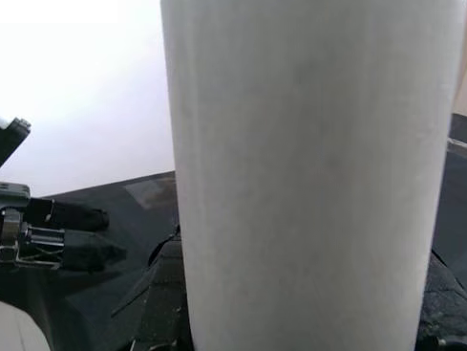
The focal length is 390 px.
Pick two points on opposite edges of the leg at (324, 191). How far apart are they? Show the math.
True size ≈ 3.8 cm
Opposite edges: (178, 191), (439, 191)
Size in pixels = 439 - 178 = 261 px
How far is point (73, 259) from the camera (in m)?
0.273
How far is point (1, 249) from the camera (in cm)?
24.5
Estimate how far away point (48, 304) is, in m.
0.273
